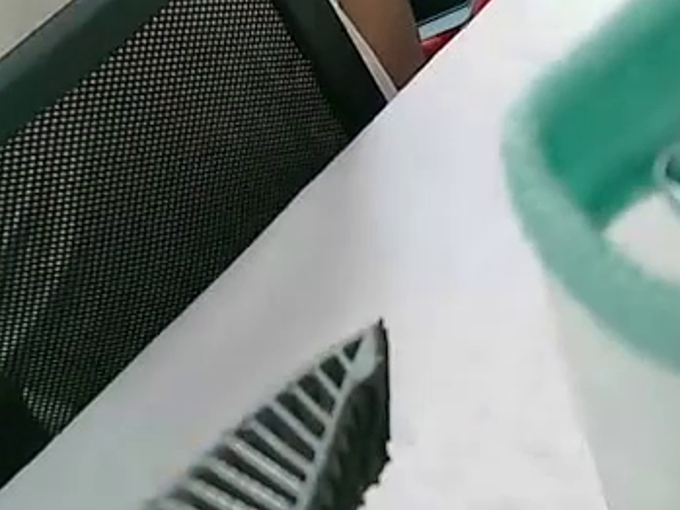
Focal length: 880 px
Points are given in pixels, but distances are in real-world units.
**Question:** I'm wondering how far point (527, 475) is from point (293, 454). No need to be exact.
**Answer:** Point (527, 475) lies at a distance from point (293, 454) of about 19 centimeters.

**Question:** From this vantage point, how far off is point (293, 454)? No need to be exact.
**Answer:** Point (293, 454) lies at roughly 11 centimeters from the camera.

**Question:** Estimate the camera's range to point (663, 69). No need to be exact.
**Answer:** The distance from the camera to point (663, 69) is 8 centimeters.

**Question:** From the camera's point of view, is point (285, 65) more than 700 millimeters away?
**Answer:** No.

